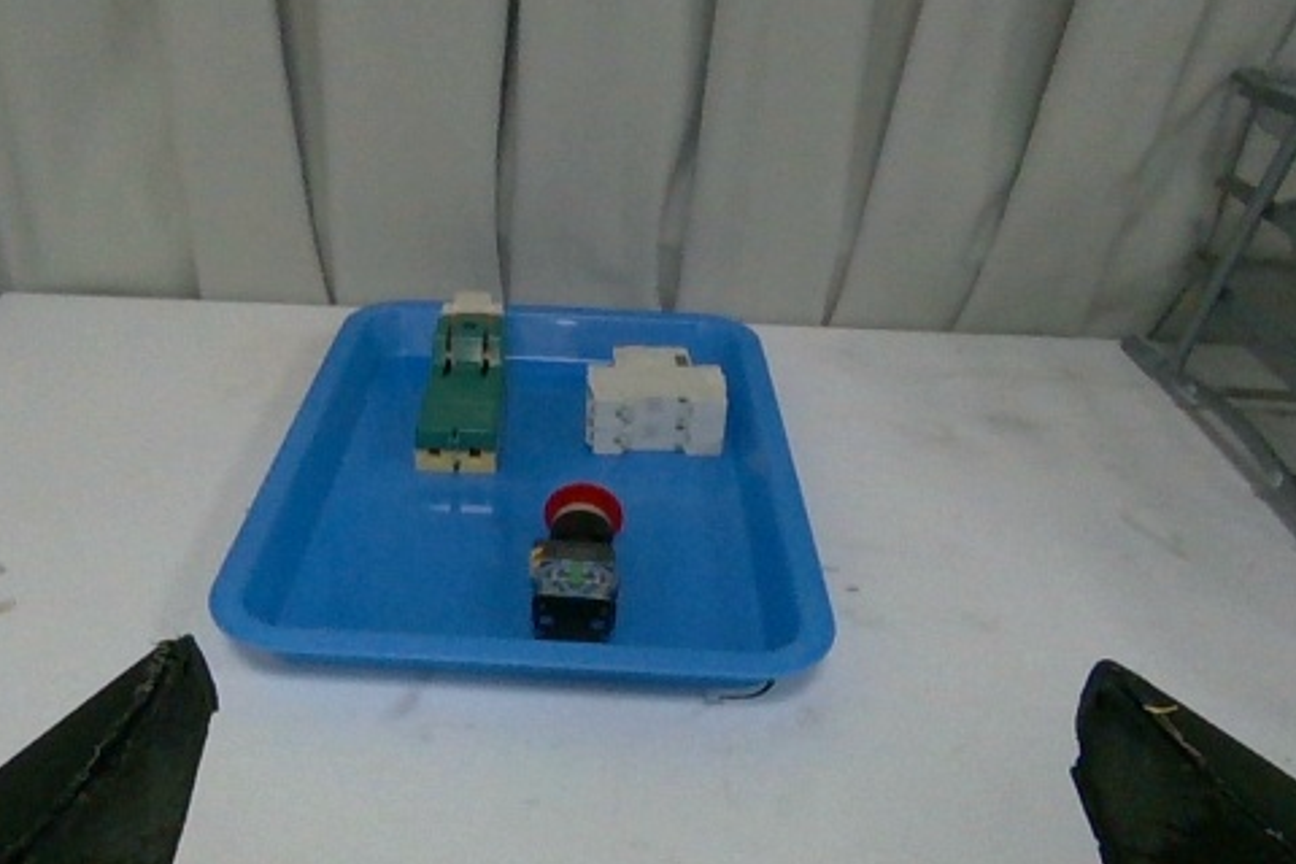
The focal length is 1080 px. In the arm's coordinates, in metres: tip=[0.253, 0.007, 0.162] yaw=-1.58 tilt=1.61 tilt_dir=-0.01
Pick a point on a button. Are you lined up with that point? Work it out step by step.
Button: pixel (581, 562)
Where the gripper would land if lowered straight down: below the image
Offset right in the image ≈ 0.020 m
Offset up in the image ≈ 0.318 m
Image right, in the arm's axes = (cos(yaw), sin(yaw)) = (cos(-1.58), sin(-1.58)) = (-0.009, -1.000)
Image up, in the arm's axes = (-sin(yaw), cos(yaw)) = (1.000, -0.009)
Move = offset right × image right + offset up × image up = 0.020 × (-0.009, -1.000) + 0.318 × (1.000, -0.009) = (0.318, -0.023) m
Target = tip + move = (0.253, 0.007) + (0.318, -0.023) = (0.571, -0.016) m
Distance to move = √(0.318² + (-0.023)²) = 0.319 m
Lined up (within 0.02 m)? 0.319 ≥ 0.02, so no
